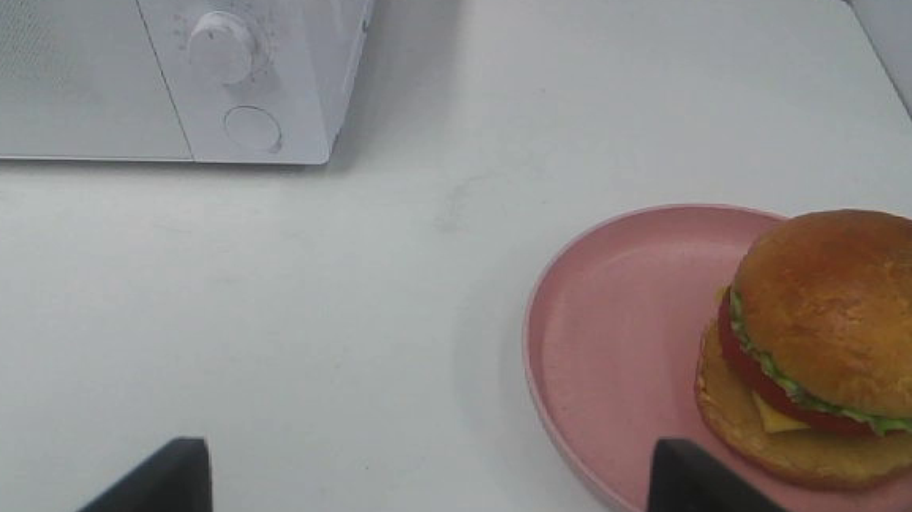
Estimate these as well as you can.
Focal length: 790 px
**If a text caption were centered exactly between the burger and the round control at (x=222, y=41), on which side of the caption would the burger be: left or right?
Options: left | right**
right

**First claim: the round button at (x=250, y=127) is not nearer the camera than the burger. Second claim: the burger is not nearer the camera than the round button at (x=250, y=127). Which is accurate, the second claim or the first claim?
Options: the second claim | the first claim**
the first claim

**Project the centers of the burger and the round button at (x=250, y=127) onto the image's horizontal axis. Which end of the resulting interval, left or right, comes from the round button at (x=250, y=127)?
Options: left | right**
left

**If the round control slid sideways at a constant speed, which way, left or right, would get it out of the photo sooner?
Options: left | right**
left

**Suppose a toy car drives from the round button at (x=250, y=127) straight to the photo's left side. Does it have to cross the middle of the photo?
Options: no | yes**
no

